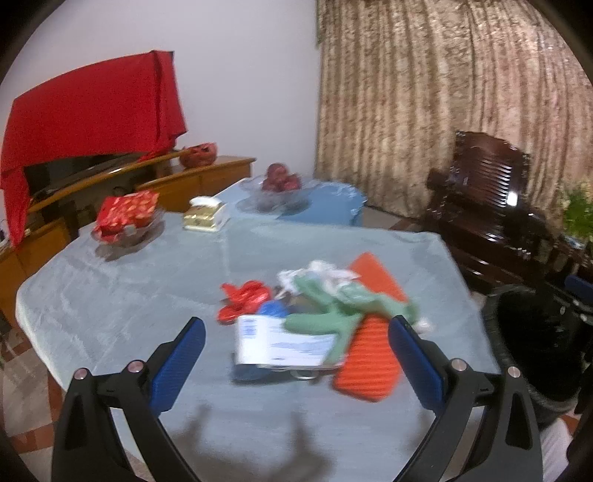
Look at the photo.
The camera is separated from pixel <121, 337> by 27 centimeters.
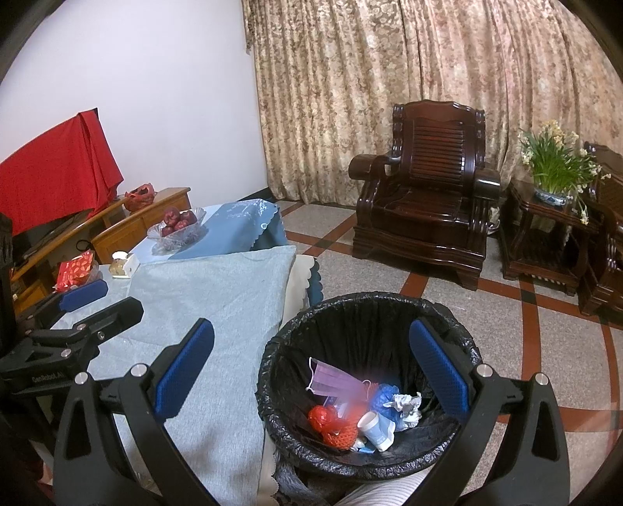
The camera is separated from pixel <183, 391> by 7 centimeters.
